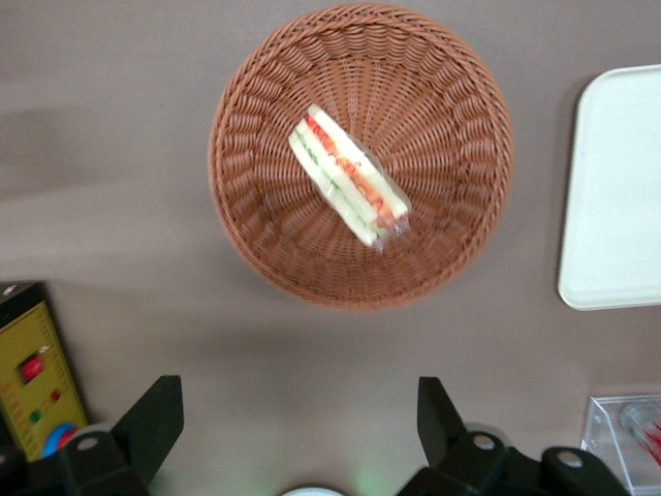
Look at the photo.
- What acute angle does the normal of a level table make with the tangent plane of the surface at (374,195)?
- 50°
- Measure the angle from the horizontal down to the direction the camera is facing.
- 70°
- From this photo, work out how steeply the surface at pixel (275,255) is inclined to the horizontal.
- 61°
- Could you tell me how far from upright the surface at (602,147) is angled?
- 90°
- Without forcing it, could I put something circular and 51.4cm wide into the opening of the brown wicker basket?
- no
